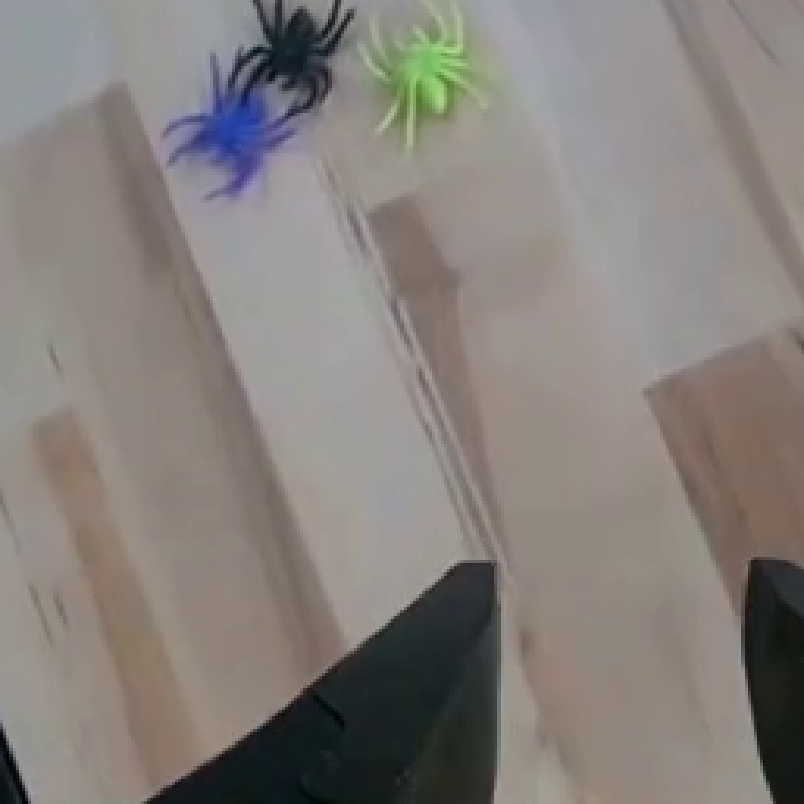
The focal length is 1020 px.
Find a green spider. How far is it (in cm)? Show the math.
Position in the image: (427, 70)
Opposite edges: (382, 86), (471, 58)
Apparent span = sqrt((471 - 382)^2 + (86 - 58)^2) = 93 px
Actual span ≈ 2.2 cm
Distance from the camera = focal length * actual span / apparent span = 1020 * 2.2 / 93 = 24.1 cm
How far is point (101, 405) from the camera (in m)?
0.254
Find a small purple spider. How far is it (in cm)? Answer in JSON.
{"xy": [239, 132], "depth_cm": 24.7}
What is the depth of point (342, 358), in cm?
24.3
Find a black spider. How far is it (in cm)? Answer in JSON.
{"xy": [292, 51], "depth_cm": 24.4}
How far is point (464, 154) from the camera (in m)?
0.238
